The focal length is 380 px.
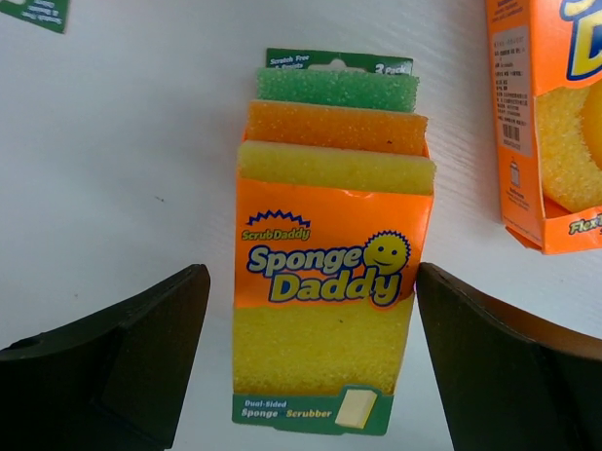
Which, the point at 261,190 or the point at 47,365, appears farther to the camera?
the point at 261,190

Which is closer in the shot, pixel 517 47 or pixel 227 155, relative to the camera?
pixel 517 47

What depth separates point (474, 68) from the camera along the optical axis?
17.2 cm

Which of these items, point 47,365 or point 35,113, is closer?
point 47,365

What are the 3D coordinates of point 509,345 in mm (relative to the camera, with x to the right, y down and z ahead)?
(42, 24, 76)

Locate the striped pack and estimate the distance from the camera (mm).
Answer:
[328,274], 137 mm

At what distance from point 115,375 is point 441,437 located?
24.4 centimetres

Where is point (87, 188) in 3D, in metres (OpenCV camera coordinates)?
(-0.114, -0.020, 0.204)

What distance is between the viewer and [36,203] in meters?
0.209

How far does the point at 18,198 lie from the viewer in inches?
8.19

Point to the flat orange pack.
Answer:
(557, 118)

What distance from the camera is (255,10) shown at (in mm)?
169

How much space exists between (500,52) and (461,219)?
3.20 inches

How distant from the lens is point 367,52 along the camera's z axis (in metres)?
0.173

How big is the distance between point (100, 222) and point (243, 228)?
0.390ft

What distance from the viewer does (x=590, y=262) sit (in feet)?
0.665

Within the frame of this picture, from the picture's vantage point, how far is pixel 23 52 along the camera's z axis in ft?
0.594

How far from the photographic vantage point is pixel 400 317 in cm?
14.5

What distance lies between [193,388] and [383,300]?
6.60 inches
